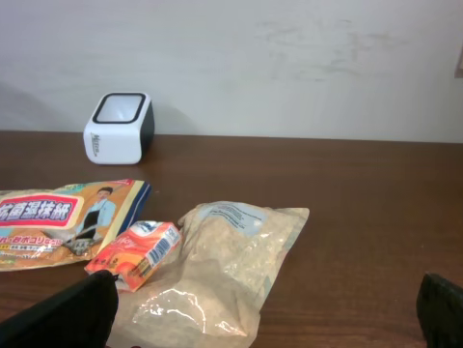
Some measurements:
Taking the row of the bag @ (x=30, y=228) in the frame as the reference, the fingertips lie below it.
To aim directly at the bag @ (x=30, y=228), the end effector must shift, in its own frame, down.
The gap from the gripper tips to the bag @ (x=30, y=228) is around 341 mm.
